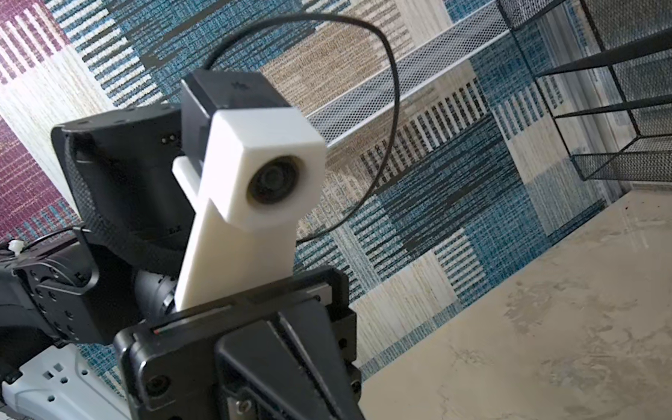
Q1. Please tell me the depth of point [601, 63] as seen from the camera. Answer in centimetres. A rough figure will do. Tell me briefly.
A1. Point [601, 63] sits 57 cm from the camera.

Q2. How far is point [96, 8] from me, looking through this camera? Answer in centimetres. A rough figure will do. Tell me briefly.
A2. Point [96, 8] is at a depth of 67 cm.

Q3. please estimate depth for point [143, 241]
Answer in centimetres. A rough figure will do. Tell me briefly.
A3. Point [143, 241] sits 21 cm from the camera.

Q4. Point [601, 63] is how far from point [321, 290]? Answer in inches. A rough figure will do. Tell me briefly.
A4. The distance from point [321, 290] to point [601, 63] is 23 in.

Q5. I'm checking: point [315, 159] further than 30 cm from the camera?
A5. No

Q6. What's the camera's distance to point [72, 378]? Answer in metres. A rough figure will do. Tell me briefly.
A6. Seen from the camera, point [72, 378] lies at a depth of 0.41 m.

